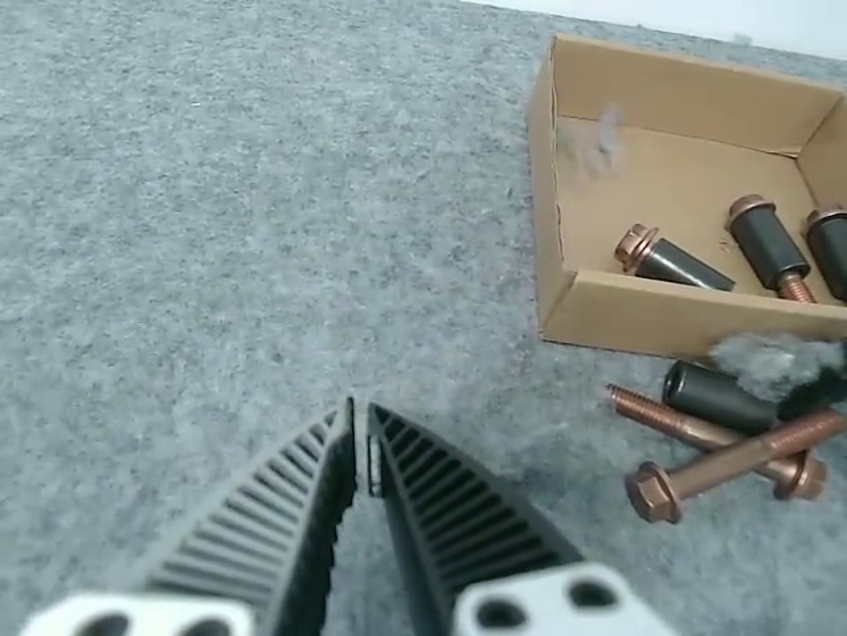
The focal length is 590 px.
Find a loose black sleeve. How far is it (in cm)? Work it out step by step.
Position in the image: (721, 394)
Endpoints: (713, 422), (729, 377)
Span in pixels = √((729 - 713)² + (422 - 377)²) = 48 px
Physical span ≈ 1.6 cm
Depth = focal length · physical span / span in pixels = 590 · 1.6 / 48 = 19.7 cm
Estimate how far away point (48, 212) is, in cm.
22.4
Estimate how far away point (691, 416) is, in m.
0.204
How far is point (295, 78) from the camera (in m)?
0.276
